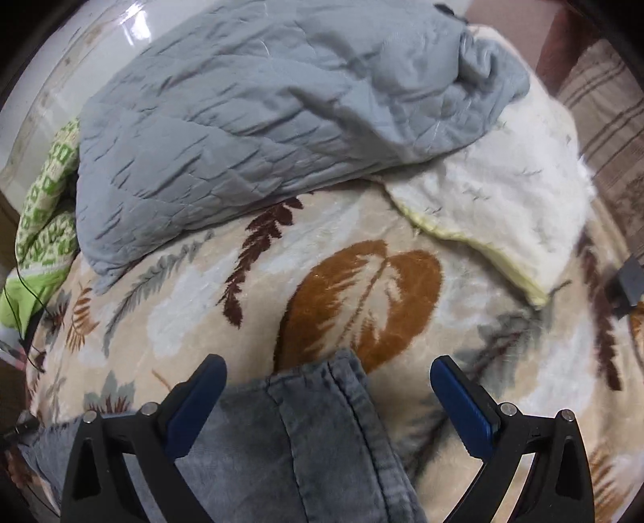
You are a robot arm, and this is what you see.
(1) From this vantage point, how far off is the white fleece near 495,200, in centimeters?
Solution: 16 centimeters.
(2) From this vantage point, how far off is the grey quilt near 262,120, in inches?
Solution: 6 inches.
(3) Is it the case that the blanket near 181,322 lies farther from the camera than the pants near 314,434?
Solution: Yep.
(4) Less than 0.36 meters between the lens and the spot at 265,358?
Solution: Yep.
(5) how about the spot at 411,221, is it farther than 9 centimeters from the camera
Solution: Yep.
